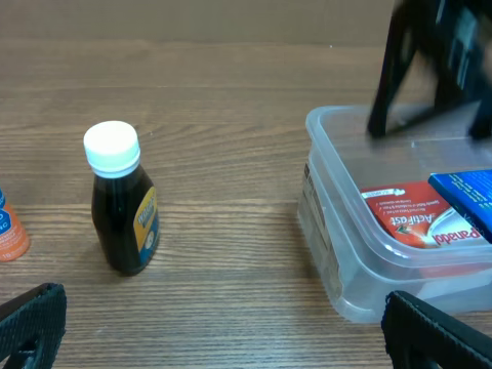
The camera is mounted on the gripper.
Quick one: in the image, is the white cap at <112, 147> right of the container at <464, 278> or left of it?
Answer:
left
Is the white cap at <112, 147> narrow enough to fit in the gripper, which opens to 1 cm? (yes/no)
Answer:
no
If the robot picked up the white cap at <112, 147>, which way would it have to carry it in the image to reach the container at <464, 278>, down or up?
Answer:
down
